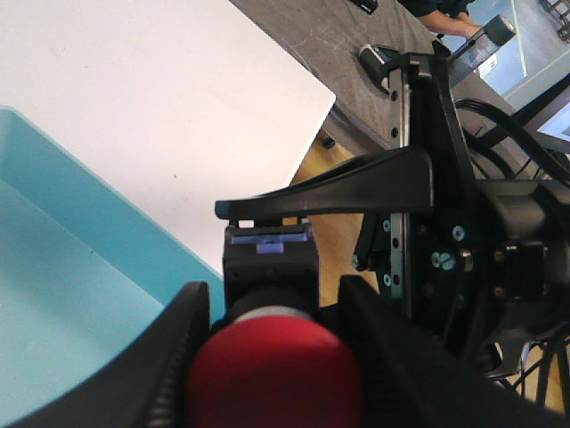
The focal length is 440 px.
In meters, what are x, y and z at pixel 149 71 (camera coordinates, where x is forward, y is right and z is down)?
(0.662, -0.206, -0.185)

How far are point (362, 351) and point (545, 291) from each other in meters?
0.096

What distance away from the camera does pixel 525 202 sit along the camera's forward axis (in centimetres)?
17.1

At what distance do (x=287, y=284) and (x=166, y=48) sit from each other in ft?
2.177

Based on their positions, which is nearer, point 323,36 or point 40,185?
point 40,185

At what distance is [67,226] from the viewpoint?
46.5 cm

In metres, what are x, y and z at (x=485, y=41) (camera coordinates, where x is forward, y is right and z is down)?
(1.082, 0.492, -0.375)

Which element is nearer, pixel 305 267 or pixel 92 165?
pixel 305 267

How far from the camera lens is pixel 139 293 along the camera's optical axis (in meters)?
0.475

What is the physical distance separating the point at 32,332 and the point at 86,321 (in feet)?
0.154

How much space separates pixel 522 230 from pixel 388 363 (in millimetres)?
107

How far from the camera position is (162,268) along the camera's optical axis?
17.54 inches

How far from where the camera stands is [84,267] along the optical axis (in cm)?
45.6

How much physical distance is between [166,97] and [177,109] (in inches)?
0.94

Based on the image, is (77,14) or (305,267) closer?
(305,267)

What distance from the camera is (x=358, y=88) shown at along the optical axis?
1.038 m

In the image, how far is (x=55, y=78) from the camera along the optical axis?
0.560 m

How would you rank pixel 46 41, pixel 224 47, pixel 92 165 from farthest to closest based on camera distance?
pixel 224 47 > pixel 46 41 > pixel 92 165

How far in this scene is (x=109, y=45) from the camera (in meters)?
0.640

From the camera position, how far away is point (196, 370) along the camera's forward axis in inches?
3.56

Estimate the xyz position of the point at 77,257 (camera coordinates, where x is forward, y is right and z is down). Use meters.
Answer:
(0.459, -0.217, 0.066)

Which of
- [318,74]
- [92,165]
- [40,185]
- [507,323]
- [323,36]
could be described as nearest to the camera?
[507,323]

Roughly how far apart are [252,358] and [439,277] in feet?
0.323
